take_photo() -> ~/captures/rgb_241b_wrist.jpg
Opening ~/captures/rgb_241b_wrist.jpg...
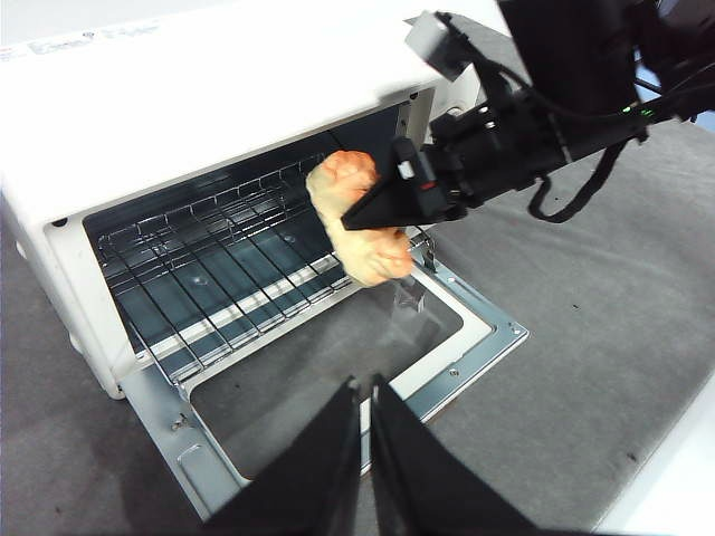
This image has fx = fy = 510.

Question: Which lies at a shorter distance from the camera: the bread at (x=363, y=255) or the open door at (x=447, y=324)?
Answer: bread

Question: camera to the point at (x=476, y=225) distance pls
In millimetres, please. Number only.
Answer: 595

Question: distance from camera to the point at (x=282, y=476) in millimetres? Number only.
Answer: 77

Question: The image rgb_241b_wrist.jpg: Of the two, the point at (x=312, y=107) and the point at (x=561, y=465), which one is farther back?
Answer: point at (x=561, y=465)

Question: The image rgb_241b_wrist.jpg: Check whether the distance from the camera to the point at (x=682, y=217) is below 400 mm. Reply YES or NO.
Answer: NO

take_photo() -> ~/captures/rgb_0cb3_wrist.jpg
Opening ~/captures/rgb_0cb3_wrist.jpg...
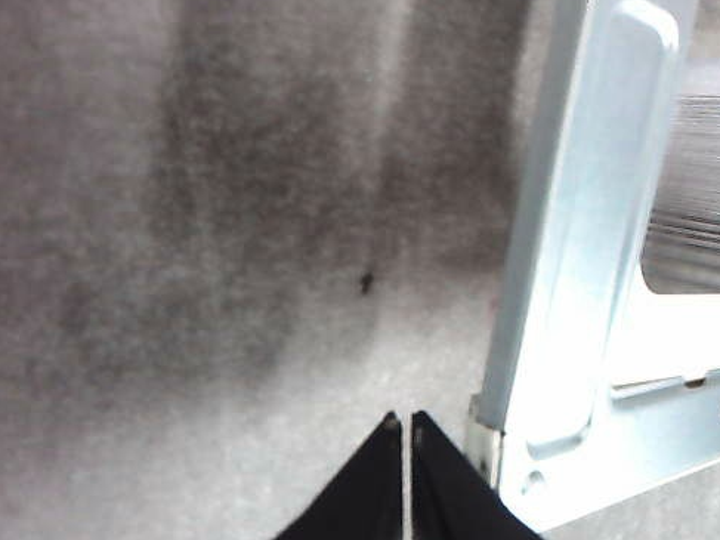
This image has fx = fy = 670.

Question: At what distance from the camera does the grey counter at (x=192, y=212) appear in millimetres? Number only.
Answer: 114

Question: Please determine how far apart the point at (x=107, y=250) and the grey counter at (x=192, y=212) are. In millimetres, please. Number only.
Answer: 15

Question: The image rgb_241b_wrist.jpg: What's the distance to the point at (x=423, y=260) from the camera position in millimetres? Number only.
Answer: 492

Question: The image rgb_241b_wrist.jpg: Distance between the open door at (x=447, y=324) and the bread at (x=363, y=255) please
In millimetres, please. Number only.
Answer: 146

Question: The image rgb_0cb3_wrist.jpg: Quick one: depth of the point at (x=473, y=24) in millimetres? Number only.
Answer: 139

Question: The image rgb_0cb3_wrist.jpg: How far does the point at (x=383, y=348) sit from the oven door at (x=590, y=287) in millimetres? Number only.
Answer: 56

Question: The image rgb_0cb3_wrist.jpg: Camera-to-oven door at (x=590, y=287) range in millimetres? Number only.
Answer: 103

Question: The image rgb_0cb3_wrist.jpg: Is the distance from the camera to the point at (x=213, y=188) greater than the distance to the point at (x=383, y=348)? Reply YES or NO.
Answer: NO

